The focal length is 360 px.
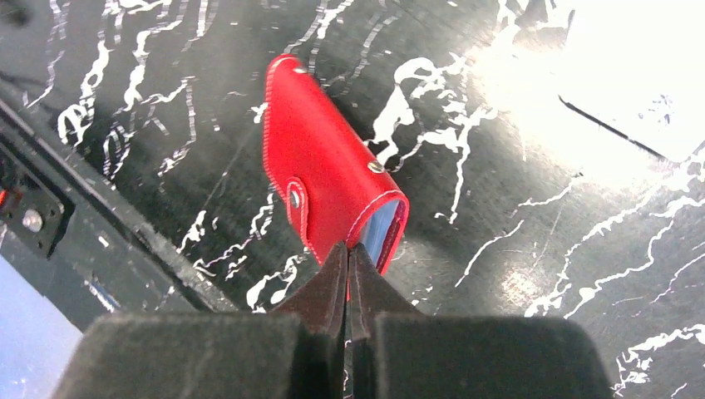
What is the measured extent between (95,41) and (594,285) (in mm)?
357

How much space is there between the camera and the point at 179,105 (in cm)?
24.5

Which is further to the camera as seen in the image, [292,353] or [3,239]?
[3,239]

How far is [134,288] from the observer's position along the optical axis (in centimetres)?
30.5

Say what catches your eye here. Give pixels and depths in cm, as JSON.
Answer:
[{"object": "red card holder", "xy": [320, 170], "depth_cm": 15.3}]

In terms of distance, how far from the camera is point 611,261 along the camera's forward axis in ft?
0.602

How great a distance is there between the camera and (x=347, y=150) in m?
0.140

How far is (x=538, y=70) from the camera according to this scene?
6.88 inches

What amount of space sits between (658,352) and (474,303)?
0.093 metres

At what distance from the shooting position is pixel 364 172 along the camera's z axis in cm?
13.2

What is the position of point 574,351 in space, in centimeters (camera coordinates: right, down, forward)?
(1.9, 1.3, 3.1)

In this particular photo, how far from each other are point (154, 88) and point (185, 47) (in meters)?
0.039

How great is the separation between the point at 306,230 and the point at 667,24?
0.596 ft

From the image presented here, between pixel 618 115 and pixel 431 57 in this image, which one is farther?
pixel 431 57

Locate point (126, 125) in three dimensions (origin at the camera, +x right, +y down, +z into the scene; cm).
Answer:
(-16.7, -5.8, 26.4)

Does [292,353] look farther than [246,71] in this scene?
No

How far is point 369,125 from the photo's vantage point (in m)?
0.207

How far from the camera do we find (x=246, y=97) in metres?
0.228
